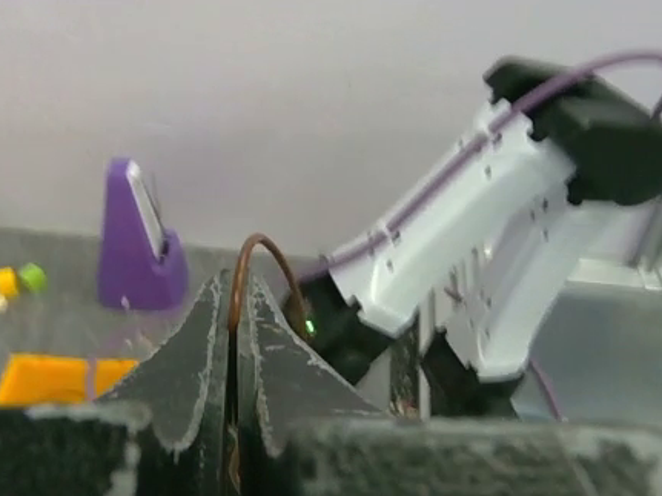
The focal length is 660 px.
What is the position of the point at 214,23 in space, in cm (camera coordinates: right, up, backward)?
(-14.1, 27.1, -77.1)

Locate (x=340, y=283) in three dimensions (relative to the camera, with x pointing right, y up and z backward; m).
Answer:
(0.005, -0.026, -0.513)

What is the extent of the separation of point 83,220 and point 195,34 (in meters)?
0.35

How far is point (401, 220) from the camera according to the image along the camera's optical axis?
0.50m

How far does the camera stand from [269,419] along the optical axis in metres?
0.07

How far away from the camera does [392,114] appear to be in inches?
33.01

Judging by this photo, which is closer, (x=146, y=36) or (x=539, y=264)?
(x=539, y=264)

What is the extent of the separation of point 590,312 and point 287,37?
51.4 cm

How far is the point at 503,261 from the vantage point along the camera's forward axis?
57.0 cm

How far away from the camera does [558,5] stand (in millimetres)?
736

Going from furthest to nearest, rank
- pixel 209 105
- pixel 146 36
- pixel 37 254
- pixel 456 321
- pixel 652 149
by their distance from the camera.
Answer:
pixel 37 254 → pixel 209 105 → pixel 146 36 → pixel 456 321 → pixel 652 149

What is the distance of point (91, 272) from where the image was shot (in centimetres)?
90.0

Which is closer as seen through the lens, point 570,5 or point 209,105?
point 570,5

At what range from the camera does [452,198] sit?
0.48 metres

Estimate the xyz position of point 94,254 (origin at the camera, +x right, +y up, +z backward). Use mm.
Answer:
(-343, -9, -925)

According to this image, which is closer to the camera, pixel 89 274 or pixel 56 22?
pixel 56 22

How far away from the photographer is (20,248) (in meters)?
0.93

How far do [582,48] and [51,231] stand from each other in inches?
29.73

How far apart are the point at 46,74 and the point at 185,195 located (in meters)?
0.26

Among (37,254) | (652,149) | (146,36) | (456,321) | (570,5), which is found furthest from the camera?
(37,254)

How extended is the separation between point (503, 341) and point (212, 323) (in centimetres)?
52.0

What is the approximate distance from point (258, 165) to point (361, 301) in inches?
17.73

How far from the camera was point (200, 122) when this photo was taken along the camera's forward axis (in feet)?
2.84
